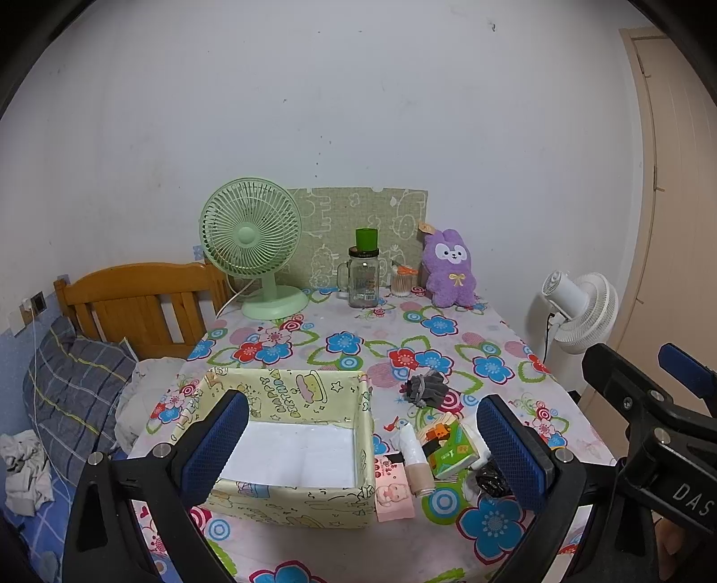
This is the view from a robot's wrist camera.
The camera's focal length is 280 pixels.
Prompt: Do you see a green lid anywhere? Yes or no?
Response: yes

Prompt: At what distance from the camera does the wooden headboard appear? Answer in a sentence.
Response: The wooden headboard appears at a camera distance of 0.725m.

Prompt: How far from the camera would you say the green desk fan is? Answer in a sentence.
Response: Measured from the camera, the green desk fan is 0.514m away.

